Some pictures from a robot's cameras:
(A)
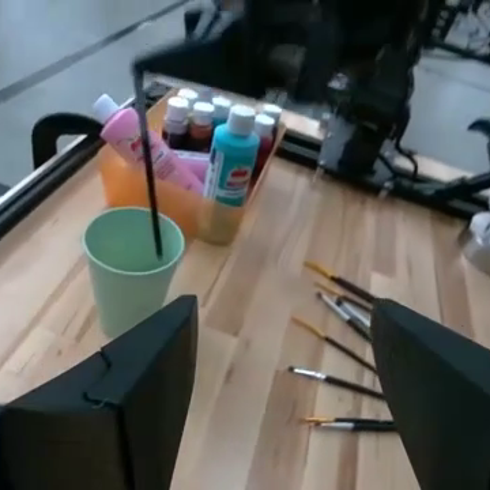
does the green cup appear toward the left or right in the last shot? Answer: left
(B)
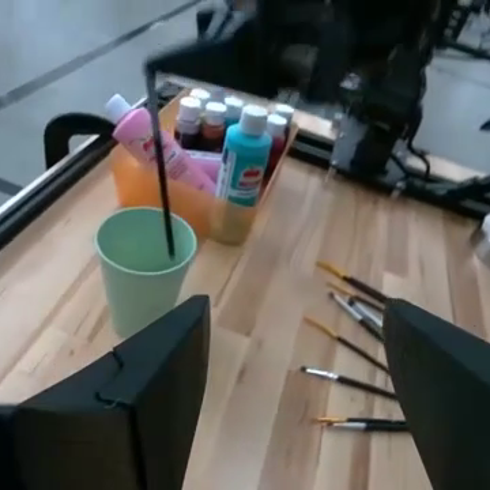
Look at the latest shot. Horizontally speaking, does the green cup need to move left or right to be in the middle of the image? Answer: right
